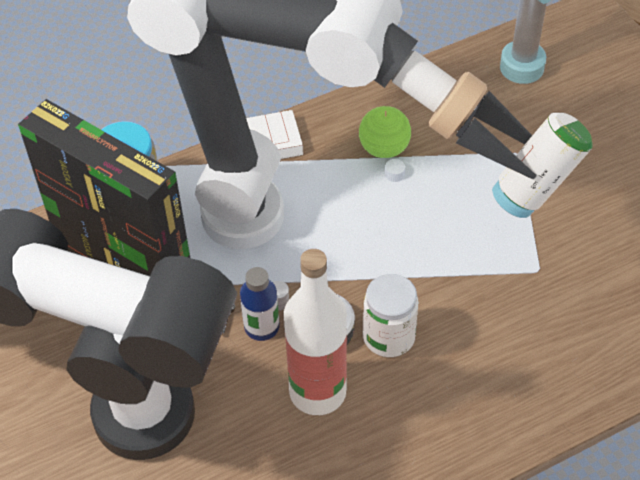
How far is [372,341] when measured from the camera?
161.8 centimetres

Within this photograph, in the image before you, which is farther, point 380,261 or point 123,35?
point 123,35

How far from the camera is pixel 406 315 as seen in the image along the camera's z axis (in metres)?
1.565

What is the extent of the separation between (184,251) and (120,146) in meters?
0.176

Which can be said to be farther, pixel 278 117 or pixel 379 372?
pixel 278 117

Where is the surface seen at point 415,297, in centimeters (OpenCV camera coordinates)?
(12.4, 7.5, 156.9)

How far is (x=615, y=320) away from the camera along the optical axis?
5.475ft

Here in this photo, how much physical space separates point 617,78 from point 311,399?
0.774 m

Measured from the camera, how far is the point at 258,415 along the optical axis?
1.590 metres

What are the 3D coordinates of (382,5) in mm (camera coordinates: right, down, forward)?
(75, -281, 1450)

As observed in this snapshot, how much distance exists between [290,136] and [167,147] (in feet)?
3.460

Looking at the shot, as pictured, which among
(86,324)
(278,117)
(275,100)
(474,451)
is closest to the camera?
(86,324)

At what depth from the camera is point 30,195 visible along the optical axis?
9.074ft

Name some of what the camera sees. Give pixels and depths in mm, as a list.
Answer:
- bottle [316, 340]: 1438 mm

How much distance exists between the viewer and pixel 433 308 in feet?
5.528

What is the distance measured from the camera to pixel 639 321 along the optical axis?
1.667 metres

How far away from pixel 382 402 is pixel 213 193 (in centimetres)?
36.8

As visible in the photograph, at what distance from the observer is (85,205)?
5.137 feet
